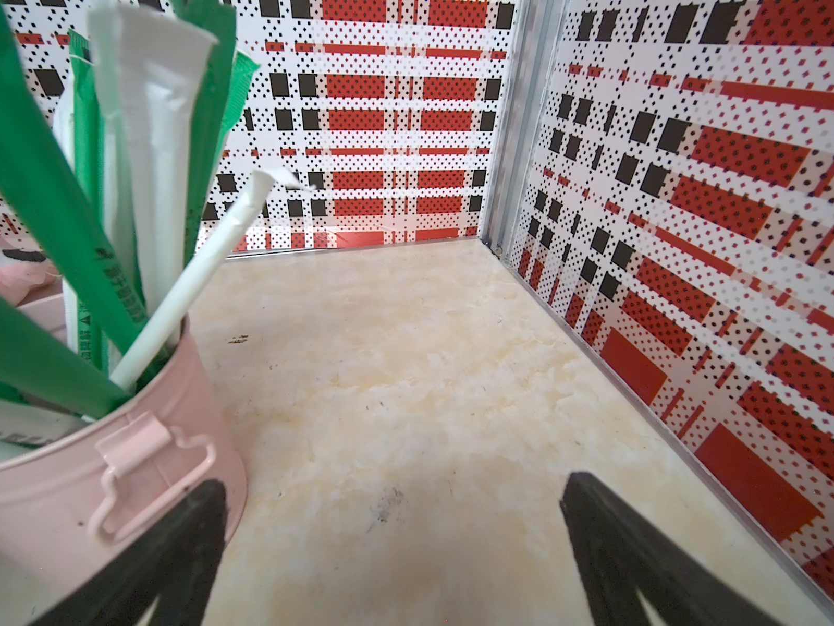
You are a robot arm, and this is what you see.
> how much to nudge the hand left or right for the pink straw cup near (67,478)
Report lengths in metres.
0.105 m left.
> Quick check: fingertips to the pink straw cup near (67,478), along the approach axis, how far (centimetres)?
1.4 cm.
